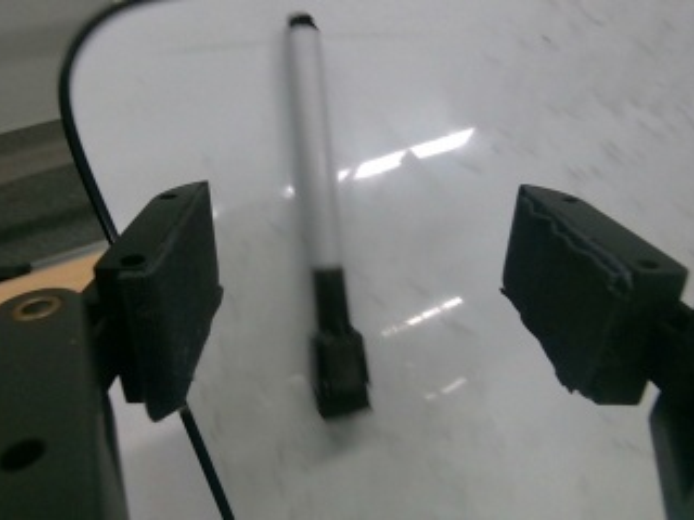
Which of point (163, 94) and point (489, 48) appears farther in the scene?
point (489, 48)

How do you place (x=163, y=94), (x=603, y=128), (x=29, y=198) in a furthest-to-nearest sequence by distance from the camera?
(x=29, y=198), (x=603, y=128), (x=163, y=94)

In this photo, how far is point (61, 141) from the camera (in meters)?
1.28

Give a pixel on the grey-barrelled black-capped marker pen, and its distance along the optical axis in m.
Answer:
[322, 217], 0.149 m

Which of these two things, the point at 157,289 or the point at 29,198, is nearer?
the point at 157,289

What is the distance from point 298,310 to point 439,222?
57 mm

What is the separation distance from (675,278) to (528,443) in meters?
0.12

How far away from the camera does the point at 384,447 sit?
15.5 cm

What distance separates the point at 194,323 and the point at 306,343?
0.06m

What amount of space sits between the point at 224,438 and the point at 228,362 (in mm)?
23

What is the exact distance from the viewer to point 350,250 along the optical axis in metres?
0.15

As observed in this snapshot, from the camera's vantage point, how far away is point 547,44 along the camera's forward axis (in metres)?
0.18

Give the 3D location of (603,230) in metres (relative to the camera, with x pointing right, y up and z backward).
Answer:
(0.048, 0.005, -0.088)

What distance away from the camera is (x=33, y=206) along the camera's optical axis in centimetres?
120.1

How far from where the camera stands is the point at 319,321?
0.15m

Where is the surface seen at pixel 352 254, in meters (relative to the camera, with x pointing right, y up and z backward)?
(0.002, 0.002, -0.152)

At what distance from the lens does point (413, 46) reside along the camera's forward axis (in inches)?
6.27

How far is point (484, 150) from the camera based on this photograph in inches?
6.59
